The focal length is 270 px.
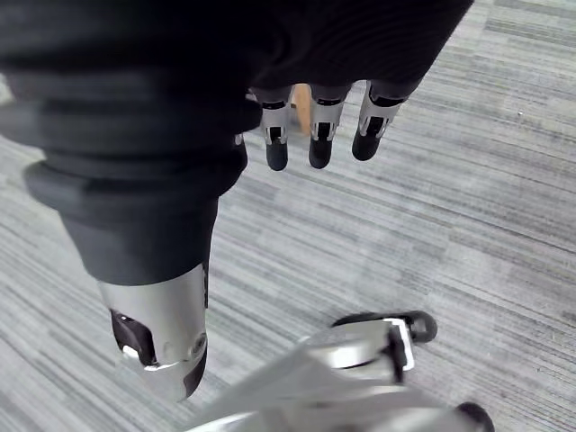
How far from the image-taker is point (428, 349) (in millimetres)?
511

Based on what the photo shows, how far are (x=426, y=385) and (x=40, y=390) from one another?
88.3cm

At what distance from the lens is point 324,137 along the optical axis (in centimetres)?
17.9

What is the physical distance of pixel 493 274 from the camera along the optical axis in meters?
0.522

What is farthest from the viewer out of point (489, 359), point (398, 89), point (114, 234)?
point (489, 359)

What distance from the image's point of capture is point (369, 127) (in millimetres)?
151

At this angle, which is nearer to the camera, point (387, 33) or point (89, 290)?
point (387, 33)

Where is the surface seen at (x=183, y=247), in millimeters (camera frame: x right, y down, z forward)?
(-22, 5, 61)

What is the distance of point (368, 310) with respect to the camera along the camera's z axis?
0.549m

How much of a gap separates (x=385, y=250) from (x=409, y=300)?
0.351ft

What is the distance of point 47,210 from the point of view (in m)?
0.791

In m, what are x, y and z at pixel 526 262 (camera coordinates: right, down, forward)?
(0.470, 0.068, 0.516)

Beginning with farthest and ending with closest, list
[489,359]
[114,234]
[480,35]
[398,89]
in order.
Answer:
[480,35] → [489,359] → [398,89] → [114,234]

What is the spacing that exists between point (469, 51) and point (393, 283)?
1.938 ft

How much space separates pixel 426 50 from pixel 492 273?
0.593 m

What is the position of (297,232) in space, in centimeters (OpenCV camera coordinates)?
(3.7, 1.4, 62.2)

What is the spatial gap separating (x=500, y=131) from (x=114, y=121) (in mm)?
765

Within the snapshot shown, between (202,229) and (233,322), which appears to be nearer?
(202,229)

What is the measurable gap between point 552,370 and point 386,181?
45.4cm

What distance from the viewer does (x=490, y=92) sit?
2.015 feet

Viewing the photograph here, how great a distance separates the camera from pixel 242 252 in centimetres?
63.9

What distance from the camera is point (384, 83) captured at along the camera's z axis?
3.90 inches
